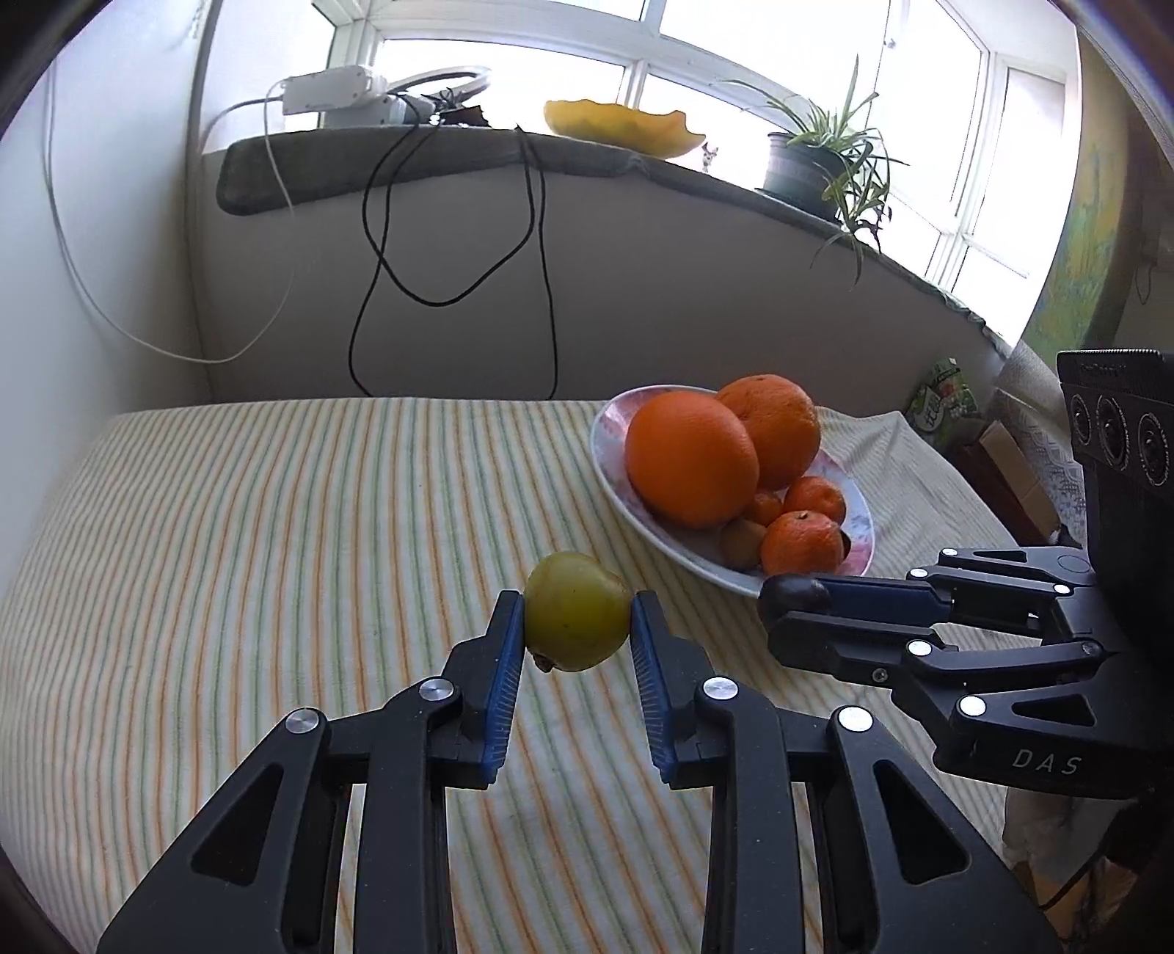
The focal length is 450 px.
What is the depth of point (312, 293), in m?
0.374
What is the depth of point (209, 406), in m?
0.239
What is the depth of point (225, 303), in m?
0.341
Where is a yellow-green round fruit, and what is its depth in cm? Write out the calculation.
Location: (577, 619)
Endpoints: (577, 552), (577, 672)
Apparent size = 672 − 552 = 120 px
Physical size ≈ 3.3 cm
Depth = focal length × physical size ÷ apparent size = 450 × 3.3 ÷ 120 = 12.4 cm
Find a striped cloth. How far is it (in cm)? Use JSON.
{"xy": [257, 552], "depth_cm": 17.5}
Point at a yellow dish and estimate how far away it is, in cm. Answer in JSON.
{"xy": [624, 124], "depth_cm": 36.5}
